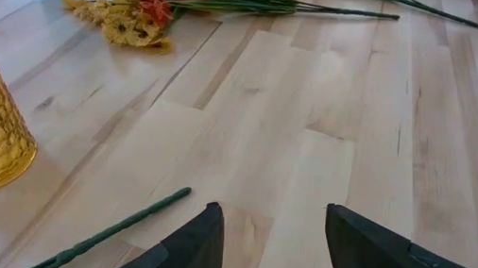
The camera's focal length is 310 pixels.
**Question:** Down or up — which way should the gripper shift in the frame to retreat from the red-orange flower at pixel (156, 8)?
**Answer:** Down

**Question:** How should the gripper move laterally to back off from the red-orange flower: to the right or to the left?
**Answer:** Right

